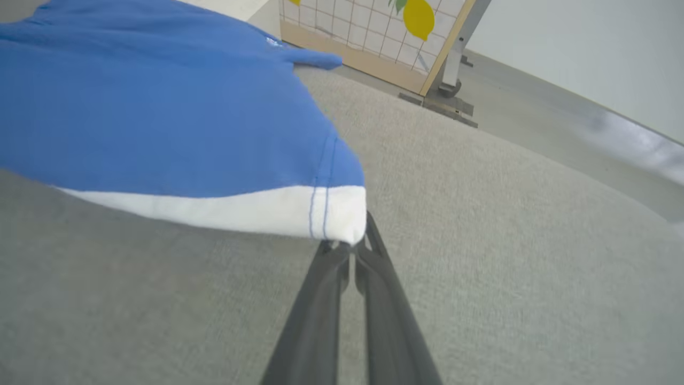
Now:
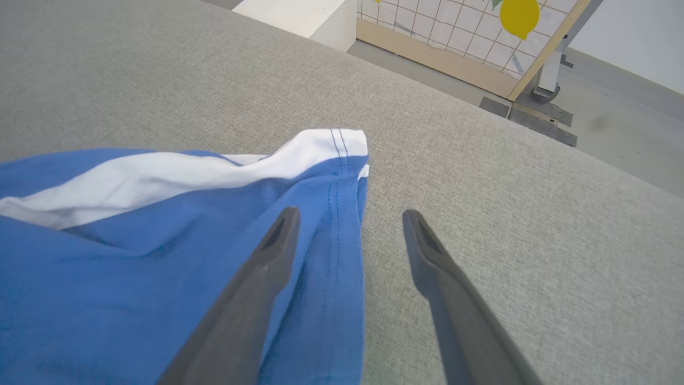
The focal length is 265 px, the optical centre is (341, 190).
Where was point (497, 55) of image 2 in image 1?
[406, 55]
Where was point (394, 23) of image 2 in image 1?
[315, 26]
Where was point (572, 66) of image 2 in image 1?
[472, 66]
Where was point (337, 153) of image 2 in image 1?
moved
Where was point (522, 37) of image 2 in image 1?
[424, 39]
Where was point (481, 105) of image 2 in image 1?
[398, 100]
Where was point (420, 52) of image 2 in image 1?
[341, 53]
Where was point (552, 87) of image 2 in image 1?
[454, 83]
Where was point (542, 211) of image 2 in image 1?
[407, 156]
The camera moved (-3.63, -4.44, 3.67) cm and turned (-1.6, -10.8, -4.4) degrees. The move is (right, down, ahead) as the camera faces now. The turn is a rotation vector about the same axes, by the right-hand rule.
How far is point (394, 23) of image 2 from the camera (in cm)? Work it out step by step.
Match in image 1: (315, 26)
Lens distortion: small
With the camera's turn undone = (315, 26) rotated by (1.6, 10.8, 4.4) degrees = (378, 15)
Parallax in x = 378 - 394 = -16 px
Pixels from centre = 378 - 341 = 37 px
Depth = (focal length · move right - pixels from centre · move ahead) / parallax = (265 · (-3.63) - 37 · 3.67) / (-16) = (-961.95 - 135.79) / (-16) = -1097.74 / (-16) = 68.6 cm
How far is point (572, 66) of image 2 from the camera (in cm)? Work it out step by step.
Match in image 1: (472, 66)
Lens distortion: too large to triangulate
Depth by eye ≈ 70.1 cm
